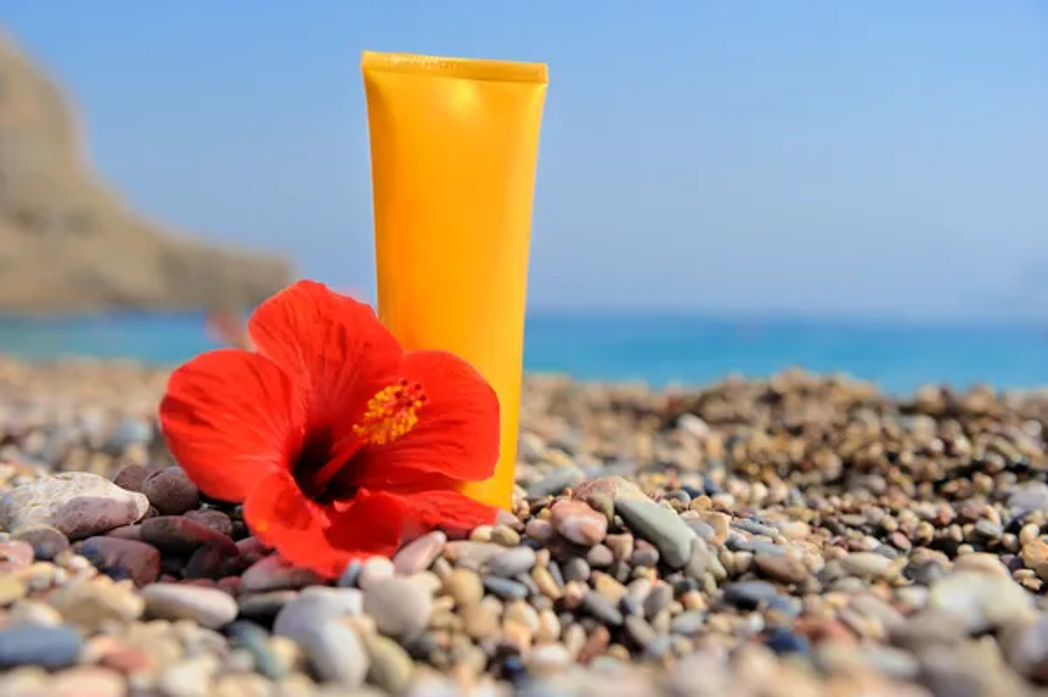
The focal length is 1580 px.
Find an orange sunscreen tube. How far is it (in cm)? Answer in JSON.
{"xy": [456, 217], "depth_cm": 56.6}
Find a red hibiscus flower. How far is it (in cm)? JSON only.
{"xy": [332, 432], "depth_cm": 55.7}
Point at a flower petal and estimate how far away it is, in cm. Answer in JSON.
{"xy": [324, 526], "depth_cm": 51.4}
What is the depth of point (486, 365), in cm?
57.3
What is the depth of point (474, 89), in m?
0.566
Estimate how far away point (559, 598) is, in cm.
50.0
